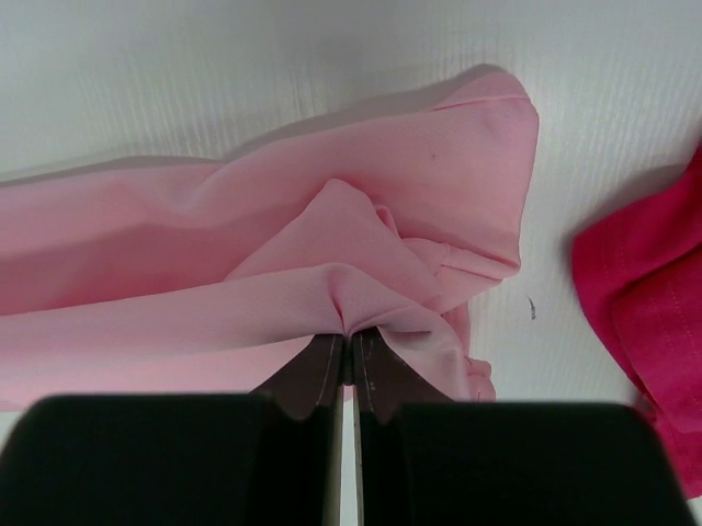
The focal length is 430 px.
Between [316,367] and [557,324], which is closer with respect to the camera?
[316,367]

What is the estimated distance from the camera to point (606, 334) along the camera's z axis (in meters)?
0.20

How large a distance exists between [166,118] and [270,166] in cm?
4.9

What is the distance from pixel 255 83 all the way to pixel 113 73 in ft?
0.19

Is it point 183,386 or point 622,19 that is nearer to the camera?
point 622,19

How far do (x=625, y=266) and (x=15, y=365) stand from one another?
26.4 centimetres

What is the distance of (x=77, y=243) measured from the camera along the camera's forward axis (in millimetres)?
201

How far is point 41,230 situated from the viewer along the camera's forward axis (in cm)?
20.0

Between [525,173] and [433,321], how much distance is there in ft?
0.24

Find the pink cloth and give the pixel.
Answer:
(363,263)

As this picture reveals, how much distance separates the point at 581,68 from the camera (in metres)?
0.16

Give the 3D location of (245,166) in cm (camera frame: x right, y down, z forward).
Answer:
(-4.4, -4.2, 17.6)

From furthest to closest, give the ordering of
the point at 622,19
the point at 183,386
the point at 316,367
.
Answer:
the point at 183,386
the point at 622,19
the point at 316,367

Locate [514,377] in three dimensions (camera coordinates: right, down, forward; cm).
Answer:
(8.9, 5.9, 23.2)

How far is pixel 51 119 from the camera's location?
183 mm

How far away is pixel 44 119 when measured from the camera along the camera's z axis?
18.3 cm

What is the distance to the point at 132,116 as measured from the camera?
17.9cm

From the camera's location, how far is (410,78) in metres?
0.16
